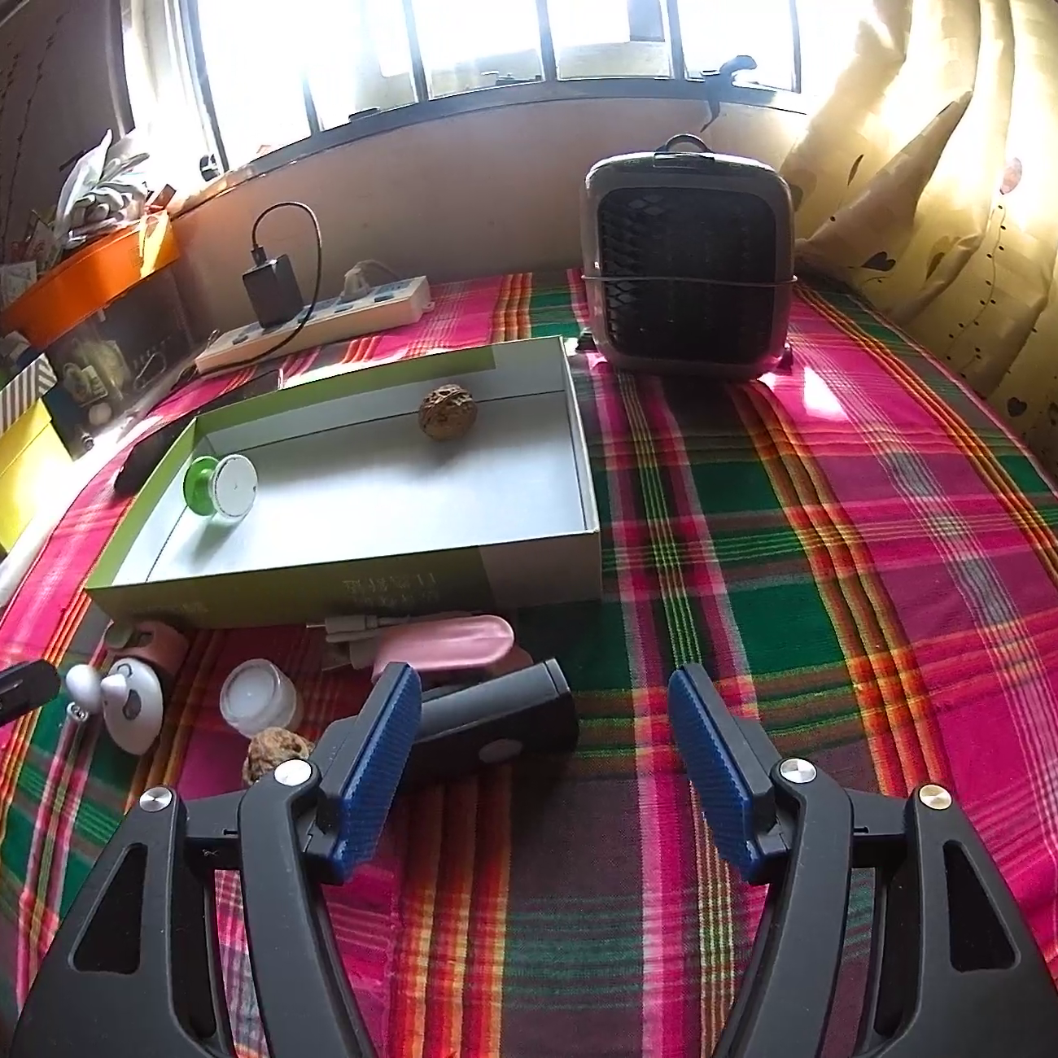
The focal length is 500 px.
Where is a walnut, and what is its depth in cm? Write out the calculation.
Pixel: (446, 413)
Endpoints: (426, 434), (468, 392)
Span in pixels = √((468 - 426)² + (434 - 392)²) = 59 px
True span ≈ 3.0 cm
Distance = focal length · true span / span in pixels = 500 · 3.0 / 59 = 25.4 cm
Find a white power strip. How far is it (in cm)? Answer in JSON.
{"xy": [387, 306], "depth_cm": 38.7}
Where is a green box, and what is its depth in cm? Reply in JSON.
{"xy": [369, 516], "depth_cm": 22.1}
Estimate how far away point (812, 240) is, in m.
0.367
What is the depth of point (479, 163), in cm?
41.9
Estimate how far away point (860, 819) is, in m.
0.062
